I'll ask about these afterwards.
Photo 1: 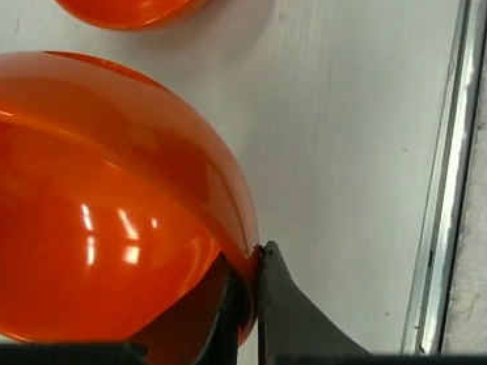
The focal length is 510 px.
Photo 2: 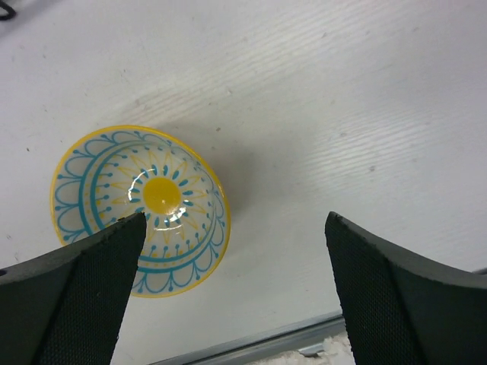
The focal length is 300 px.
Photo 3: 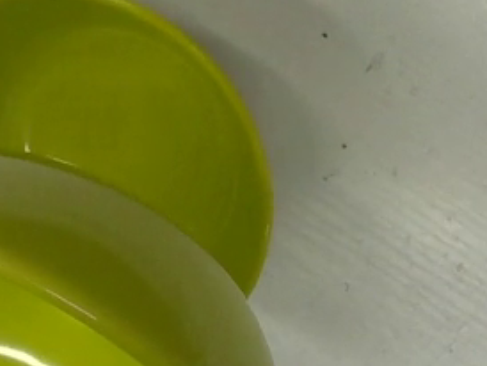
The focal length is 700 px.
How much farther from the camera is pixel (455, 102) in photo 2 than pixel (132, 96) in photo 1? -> 3.7 inches
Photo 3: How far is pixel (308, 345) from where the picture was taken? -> approximately 10.1 inches
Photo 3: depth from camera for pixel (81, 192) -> approximately 4.4 inches
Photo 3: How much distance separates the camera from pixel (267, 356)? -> approximately 4.8 inches
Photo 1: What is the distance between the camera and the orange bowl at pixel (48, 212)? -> approximately 6.9 inches
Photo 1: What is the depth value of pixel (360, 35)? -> approximately 11.1 inches
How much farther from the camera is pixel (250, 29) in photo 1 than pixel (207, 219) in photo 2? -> 2.7 inches
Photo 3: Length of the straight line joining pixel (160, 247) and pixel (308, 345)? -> approximately 6.2 inches
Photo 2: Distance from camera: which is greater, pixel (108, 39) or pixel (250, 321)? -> pixel (250, 321)
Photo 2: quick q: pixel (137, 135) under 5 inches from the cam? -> no
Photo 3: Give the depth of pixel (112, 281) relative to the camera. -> approximately 3.8 inches
